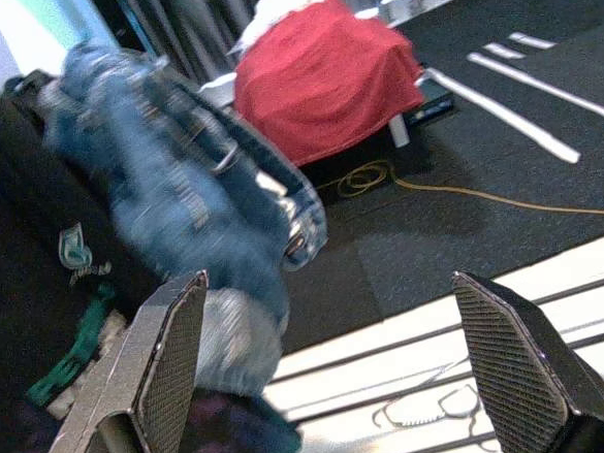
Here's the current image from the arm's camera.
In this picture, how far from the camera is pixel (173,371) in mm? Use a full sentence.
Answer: The z-distance from the camera to pixel (173,371) is 82 mm.
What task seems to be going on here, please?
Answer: It looks like a task of handling or sorting clothes, though the exact step isn't clear.
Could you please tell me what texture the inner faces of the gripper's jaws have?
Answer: Fine ridges
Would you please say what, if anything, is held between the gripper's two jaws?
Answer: Nothing appears to be held between the jaws, which are open.
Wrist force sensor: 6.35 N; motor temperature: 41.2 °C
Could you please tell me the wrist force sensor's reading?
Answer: 6.35 N
